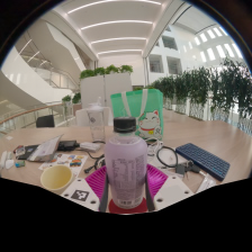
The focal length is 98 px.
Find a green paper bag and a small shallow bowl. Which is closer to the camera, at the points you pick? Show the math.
Green paper bag: at (139, 112), depth ≈ 44.3 cm
Small shallow bowl: at (56, 175), depth ≈ 17.7 cm
Comparison: 17.7 < 44.3
Closer to the camera: small shallow bowl
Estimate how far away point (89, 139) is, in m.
0.567
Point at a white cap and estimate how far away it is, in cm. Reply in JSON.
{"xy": [96, 107], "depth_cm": 47.2}
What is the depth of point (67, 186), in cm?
13.1
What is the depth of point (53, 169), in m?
0.178
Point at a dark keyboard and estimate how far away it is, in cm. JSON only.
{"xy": [202, 160], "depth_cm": 25.8}
